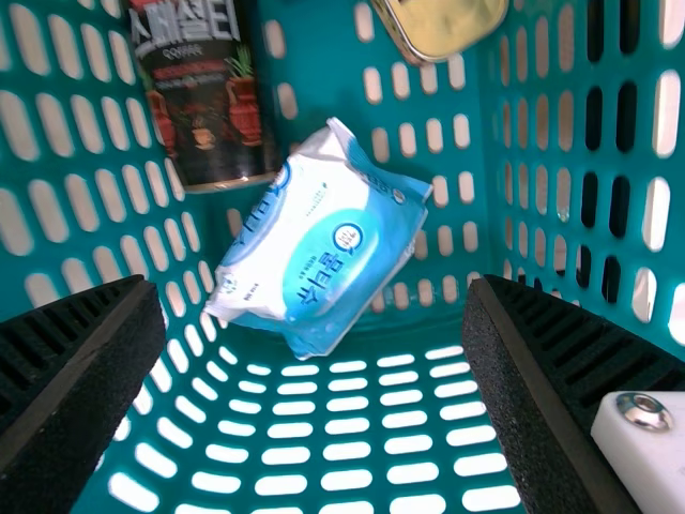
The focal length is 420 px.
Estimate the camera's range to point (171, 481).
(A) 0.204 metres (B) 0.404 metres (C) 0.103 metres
A
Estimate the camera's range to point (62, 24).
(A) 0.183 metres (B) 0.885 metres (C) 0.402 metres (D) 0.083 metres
A
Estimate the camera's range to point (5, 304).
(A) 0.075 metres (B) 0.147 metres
B
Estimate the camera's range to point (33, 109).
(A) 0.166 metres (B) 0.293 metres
A
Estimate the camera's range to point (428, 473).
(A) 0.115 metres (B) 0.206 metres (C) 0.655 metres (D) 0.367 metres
B
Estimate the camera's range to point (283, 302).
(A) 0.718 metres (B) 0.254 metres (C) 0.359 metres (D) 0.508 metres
B
